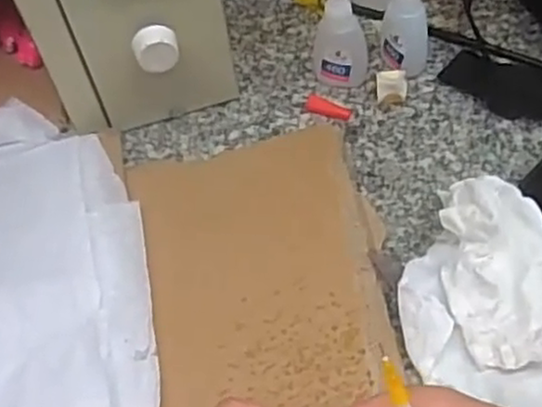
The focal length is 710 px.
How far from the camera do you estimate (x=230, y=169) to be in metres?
0.433

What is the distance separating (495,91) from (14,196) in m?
0.298

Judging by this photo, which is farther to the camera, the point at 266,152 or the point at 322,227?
the point at 266,152

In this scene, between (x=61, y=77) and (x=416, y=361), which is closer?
(x=416, y=361)

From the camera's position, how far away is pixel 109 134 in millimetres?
444

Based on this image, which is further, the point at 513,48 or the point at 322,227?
the point at 513,48

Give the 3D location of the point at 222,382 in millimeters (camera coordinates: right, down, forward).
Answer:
(-23, 85, 347)

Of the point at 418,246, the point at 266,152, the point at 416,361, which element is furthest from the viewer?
the point at 266,152

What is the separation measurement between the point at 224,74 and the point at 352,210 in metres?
0.121

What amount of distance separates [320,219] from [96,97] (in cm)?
15.8

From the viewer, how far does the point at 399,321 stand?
36.0cm

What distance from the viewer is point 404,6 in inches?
17.08

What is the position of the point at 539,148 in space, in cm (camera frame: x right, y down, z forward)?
(16.1, -3.3, 42.3)

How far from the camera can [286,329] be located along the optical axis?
1.188 feet

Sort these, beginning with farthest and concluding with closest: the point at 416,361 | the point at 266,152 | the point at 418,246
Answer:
1. the point at 266,152
2. the point at 418,246
3. the point at 416,361

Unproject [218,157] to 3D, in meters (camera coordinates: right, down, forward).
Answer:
(-0.033, -0.029, 0.443)

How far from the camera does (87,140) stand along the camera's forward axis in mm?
437

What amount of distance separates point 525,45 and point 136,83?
0.860 feet

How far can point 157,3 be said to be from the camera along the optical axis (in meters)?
0.395

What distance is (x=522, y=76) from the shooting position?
431 mm

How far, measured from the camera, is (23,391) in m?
0.348

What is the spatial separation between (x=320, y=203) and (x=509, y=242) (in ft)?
0.343

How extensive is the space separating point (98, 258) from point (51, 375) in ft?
0.207
